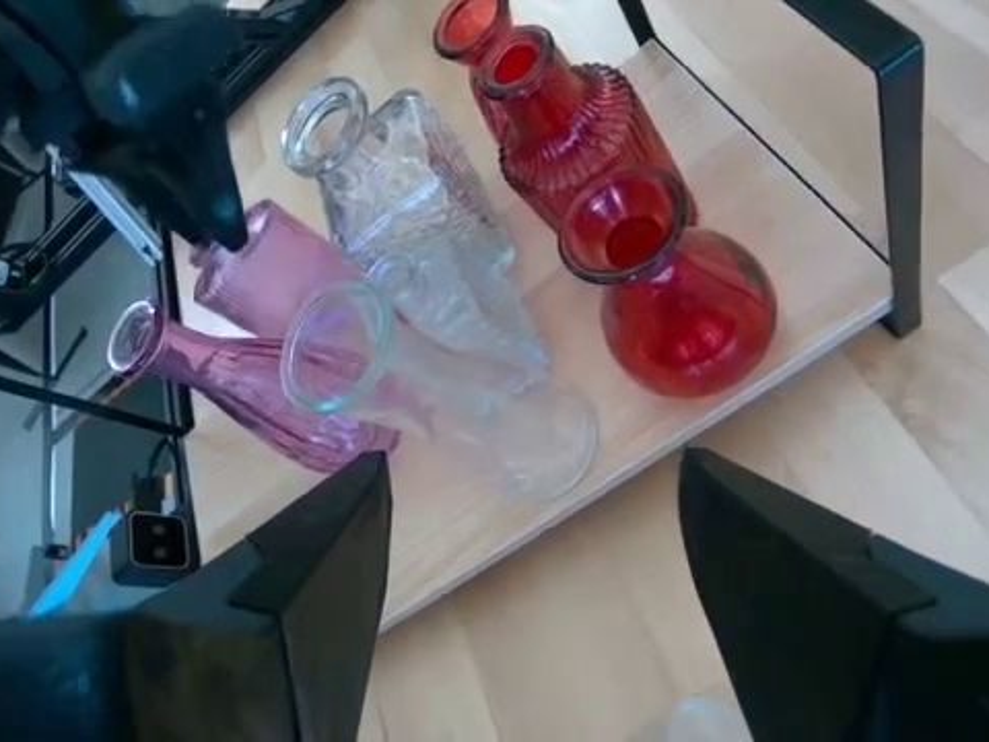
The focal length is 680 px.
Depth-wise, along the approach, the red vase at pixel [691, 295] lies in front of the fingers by 140 millimeters.
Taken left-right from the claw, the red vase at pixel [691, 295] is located 68 millimeters right.
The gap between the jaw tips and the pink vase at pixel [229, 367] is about 236 millimeters.
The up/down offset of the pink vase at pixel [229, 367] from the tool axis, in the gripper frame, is 53 millimeters down.
